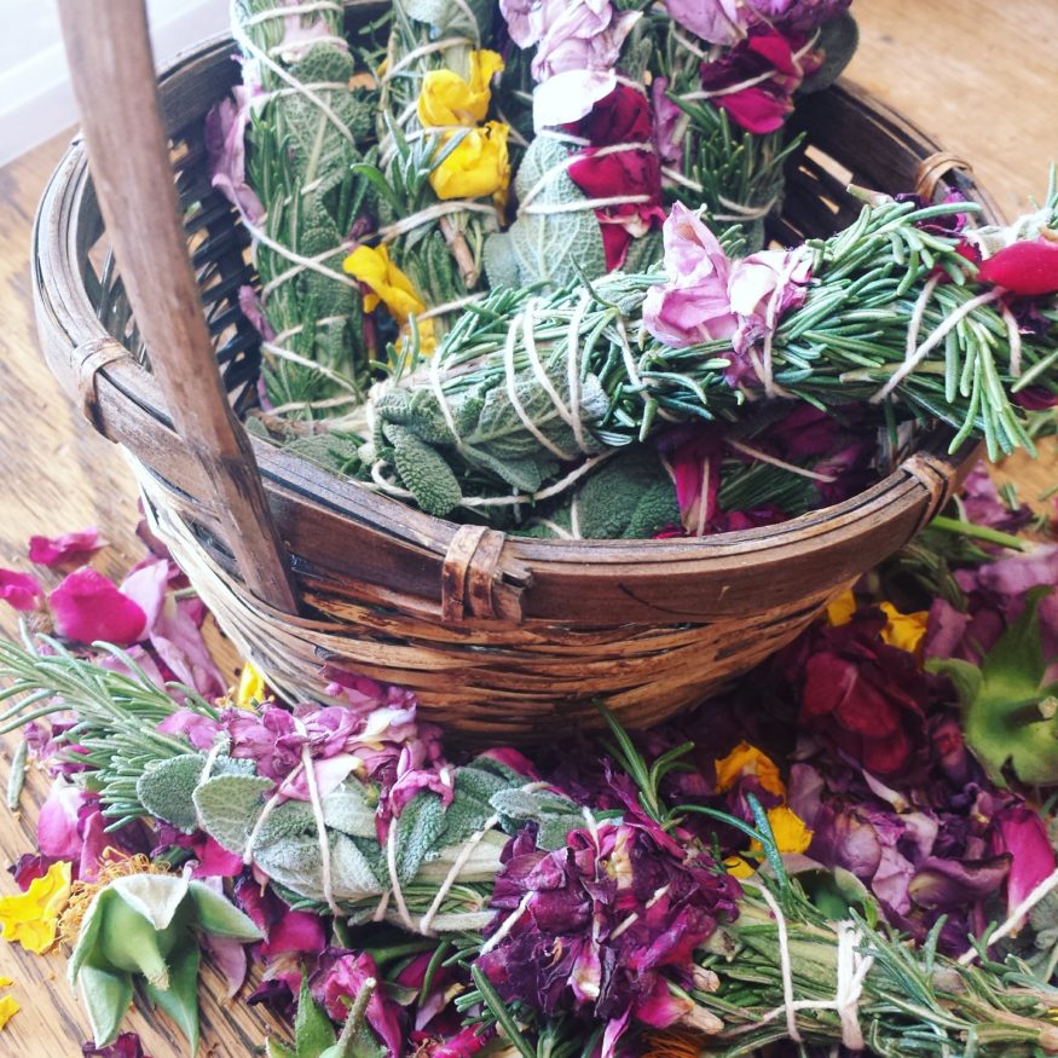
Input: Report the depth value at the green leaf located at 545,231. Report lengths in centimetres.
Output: 46.1
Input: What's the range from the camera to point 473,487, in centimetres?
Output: 42.9
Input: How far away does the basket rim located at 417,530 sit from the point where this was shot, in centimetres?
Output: 36.8
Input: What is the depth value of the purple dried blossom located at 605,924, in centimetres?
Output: 37.8
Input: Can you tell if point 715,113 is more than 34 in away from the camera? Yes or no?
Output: no
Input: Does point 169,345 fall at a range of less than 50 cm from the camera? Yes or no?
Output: yes
